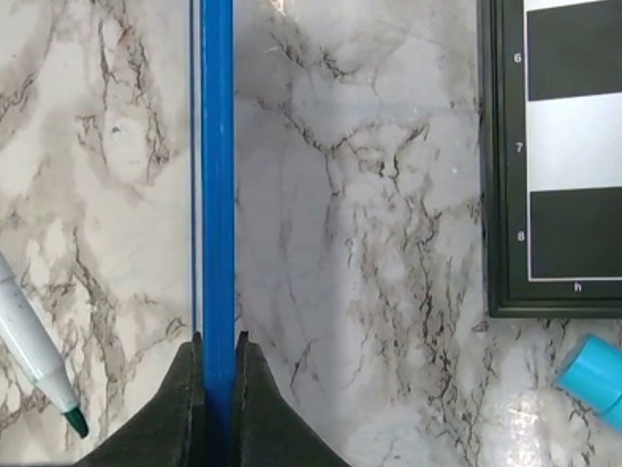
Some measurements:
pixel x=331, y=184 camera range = 12 inches
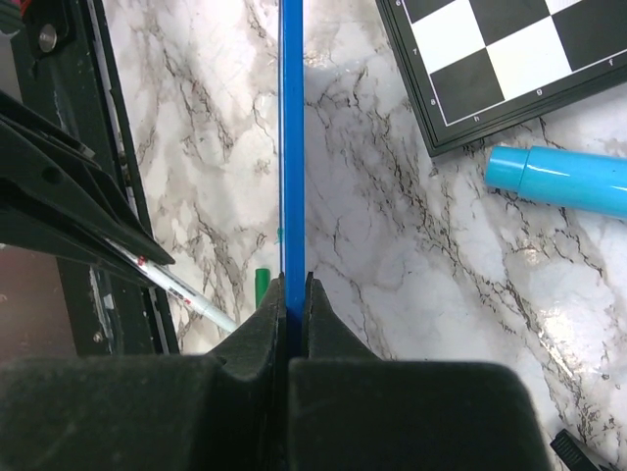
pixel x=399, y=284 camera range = 11 inches
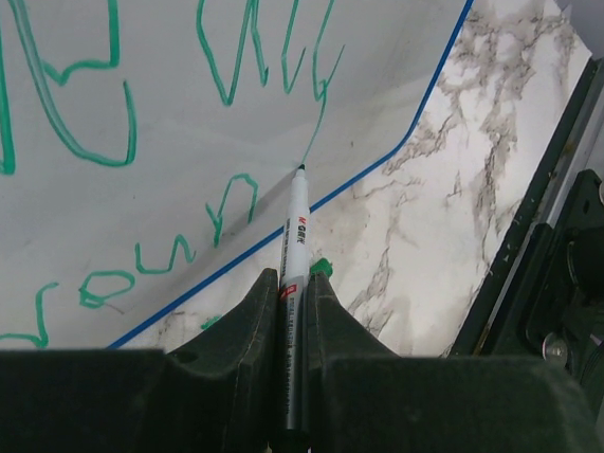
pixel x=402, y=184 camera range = 11 inches
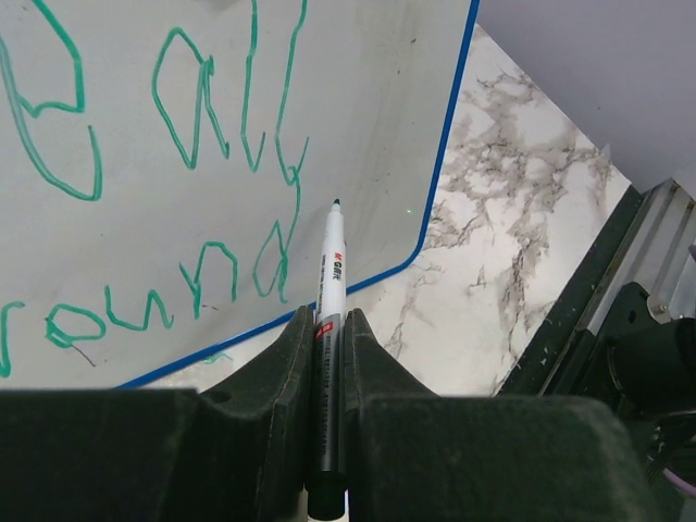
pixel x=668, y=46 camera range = 18 inches
